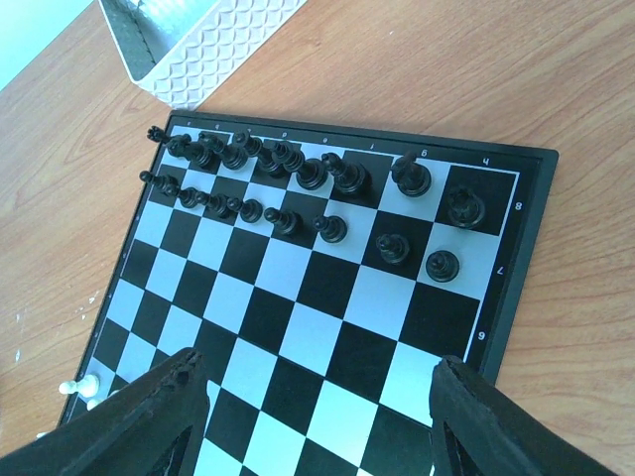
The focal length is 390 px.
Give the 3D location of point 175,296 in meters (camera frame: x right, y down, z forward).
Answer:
(-0.099, 0.042, 0.270)

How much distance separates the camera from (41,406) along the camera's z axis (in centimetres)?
33.8

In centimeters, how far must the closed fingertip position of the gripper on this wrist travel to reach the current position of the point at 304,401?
12.7

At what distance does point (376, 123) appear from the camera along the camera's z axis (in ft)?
0.80

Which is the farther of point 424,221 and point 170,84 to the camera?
point 170,84

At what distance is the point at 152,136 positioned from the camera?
280mm

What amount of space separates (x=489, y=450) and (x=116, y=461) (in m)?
0.06

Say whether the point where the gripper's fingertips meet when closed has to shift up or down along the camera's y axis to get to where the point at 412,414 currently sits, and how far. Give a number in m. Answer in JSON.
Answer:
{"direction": "down", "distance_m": 0.052}

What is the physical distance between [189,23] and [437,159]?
11.52 inches

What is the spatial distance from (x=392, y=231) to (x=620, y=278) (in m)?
0.10

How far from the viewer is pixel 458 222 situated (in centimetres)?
18.7

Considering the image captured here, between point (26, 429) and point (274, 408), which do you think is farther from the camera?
point (26, 429)

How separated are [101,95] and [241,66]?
188 millimetres

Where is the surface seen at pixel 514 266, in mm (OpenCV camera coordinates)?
(91, 14, 177)

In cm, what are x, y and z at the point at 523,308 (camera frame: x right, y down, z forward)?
(9.9, 3.5, 18.6)

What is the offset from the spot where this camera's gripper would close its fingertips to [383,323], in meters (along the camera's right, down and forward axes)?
(0.033, 0.012, 0.103)

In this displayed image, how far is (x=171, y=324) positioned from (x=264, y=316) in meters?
0.08

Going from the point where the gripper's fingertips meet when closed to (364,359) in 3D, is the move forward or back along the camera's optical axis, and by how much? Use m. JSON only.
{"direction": "forward", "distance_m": 0.104}

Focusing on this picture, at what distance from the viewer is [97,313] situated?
1.000 ft

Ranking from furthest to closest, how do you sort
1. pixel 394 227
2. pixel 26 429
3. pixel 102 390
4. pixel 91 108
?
pixel 91 108
pixel 26 429
pixel 102 390
pixel 394 227

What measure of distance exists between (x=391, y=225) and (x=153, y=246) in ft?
0.60

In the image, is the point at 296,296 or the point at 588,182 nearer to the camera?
the point at 588,182

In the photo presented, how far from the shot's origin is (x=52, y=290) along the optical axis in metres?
0.37

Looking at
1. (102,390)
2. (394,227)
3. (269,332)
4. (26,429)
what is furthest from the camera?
(26,429)

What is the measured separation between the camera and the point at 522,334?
0.18 metres

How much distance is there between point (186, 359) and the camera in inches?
3.20

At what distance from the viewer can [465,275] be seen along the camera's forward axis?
0.610 ft
